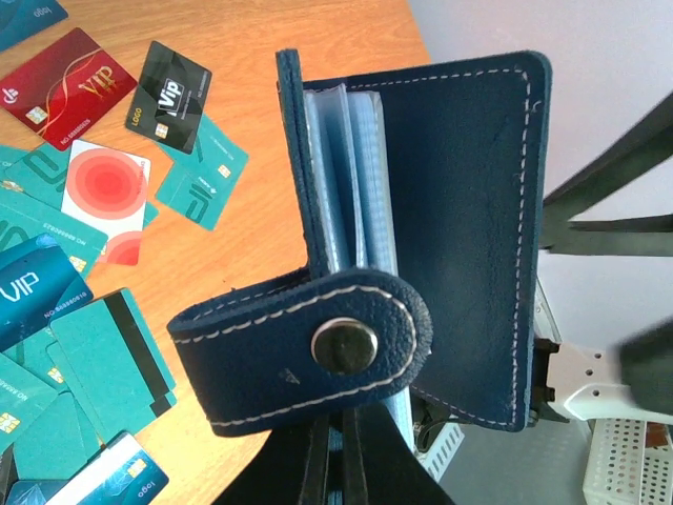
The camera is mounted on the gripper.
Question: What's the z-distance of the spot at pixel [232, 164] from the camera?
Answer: 14.7 in

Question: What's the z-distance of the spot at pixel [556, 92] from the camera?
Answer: 22.1 in

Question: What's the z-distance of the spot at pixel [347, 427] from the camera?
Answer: 2.7 in

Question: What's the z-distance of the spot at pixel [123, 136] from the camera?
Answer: 12.4 in

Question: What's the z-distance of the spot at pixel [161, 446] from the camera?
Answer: 12.0 in

